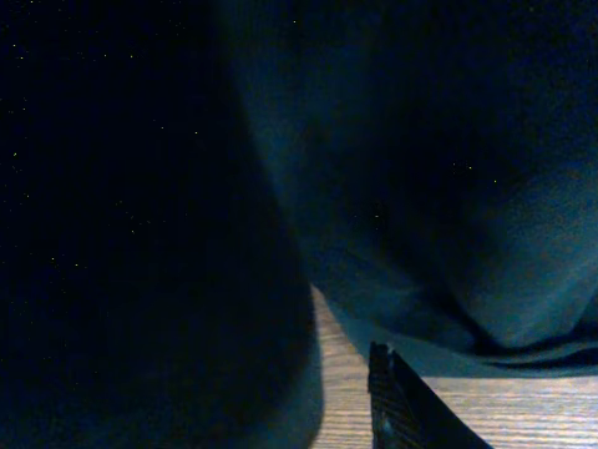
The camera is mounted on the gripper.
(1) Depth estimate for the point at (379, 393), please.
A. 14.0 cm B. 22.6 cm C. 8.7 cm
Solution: C
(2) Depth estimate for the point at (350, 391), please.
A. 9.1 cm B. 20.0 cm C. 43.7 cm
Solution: B
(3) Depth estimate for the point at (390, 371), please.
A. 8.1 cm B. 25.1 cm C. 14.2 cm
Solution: A
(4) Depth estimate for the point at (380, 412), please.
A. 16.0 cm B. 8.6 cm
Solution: B
